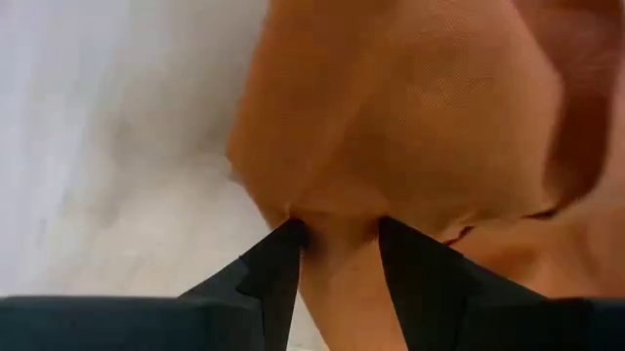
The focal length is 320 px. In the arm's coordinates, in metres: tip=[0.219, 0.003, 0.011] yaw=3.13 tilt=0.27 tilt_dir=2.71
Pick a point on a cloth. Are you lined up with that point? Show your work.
Cloth: pixel (431, 113)
Spot straight below the gripper: (340, 226)
Error right in the picture ≈ 0.030 m
Error up in the picture ≈ 0.038 m
Picture right, in the arm's axes = (cos(yaw), sin(yaw)) = (cos(3.13), sin(3.13)) = (-1.000, 0.012)
Picture up, in the arm's axes = (-sin(yaw), cos(yaw)) = (-0.012, -1.000)
Move = error right · picture right + error up · picture up = 0.030 · (-1.000, 0.012) + 0.038 · (-0.012, -1.000) = (-0.030, -0.038) m
Target = tip + move = (0.219, 0.003) + (-0.030, -0.038) = (0.189, -0.035) m
Distance to move = √((-0.030)² + (-0.038)²) = 0.048 m
Lined up (within 0.02 m)? 0.048 ≥ 0.02, so no
